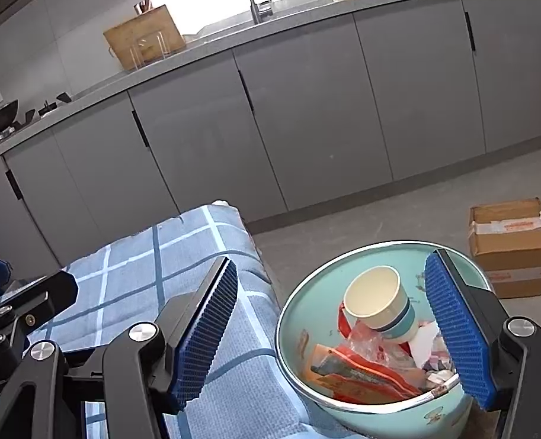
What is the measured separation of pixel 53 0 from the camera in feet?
4.957

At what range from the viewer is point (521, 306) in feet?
2.435

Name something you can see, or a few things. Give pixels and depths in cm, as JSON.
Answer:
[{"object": "cardboard box", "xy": [509, 246], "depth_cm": 72.4}, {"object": "pale green basin", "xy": [313, 312], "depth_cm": 41.0}, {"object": "paper cup", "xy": [380, 301], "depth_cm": 37.5}]

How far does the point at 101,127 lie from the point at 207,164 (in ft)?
1.494

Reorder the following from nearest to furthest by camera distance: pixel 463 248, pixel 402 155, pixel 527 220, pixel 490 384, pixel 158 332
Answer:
pixel 490 384, pixel 158 332, pixel 527 220, pixel 463 248, pixel 402 155

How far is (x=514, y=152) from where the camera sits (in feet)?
4.059

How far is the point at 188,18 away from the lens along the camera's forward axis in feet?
5.100

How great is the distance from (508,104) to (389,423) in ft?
4.361

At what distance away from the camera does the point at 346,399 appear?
0.322 m

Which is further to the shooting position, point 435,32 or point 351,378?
point 435,32

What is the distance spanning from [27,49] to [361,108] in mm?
1940

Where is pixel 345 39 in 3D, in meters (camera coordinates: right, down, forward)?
(0.234, -0.586, 1.077)

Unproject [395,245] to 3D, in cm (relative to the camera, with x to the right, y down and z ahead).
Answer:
(14.3, 3.3, 40.7)

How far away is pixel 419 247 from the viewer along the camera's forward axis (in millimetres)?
391

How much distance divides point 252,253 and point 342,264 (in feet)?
0.527

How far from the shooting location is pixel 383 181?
4.386ft

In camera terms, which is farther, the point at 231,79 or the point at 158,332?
the point at 231,79

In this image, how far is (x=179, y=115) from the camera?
49.13 inches
